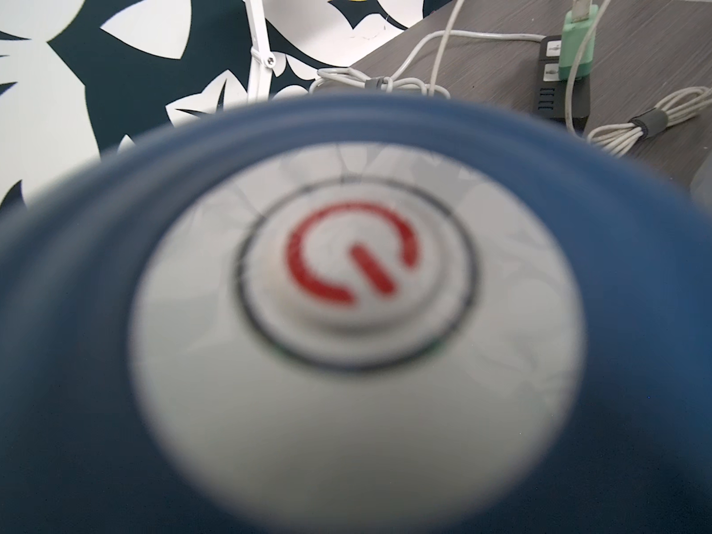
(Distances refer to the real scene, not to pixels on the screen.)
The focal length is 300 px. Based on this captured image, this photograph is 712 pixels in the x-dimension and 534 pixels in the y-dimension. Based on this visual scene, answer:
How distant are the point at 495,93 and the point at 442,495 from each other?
1.391 ft

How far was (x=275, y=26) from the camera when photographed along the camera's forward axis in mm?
449

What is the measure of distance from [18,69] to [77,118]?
0.060 meters

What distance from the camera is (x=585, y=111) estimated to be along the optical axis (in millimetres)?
279

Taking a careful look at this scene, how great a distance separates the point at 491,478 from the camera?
0.242 ft

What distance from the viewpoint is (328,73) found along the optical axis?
47.1cm

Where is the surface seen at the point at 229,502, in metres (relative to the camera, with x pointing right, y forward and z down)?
(-0.026, 0.061, 0.044)

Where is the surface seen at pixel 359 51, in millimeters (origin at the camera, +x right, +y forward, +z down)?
(6, 545, -377)

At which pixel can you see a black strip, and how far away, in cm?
(562, 88), 29.9 cm

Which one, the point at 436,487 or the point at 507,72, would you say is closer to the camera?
the point at 436,487

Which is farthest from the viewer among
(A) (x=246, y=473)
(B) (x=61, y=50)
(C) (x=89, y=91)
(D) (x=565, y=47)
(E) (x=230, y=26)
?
(E) (x=230, y=26)

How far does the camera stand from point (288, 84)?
50.3 cm

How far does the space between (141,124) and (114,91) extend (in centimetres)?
4.4

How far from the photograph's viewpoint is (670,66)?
325mm

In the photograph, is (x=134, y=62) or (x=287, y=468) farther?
(x=134, y=62)

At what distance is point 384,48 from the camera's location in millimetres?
519

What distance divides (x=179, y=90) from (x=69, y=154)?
163 mm

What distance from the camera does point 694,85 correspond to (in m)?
0.302
